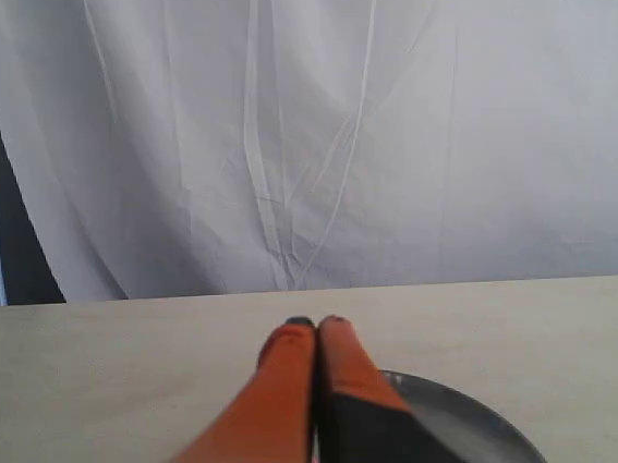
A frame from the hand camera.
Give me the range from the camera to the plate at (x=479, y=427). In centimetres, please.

41.2 centimetres

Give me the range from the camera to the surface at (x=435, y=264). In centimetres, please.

75.0 centimetres

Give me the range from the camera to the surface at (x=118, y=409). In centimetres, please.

44.0 centimetres

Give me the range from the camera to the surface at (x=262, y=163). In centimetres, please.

66.7 centimetres

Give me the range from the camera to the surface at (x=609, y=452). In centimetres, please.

40.8 centimetres

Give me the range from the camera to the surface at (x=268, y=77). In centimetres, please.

63.2 centimetres

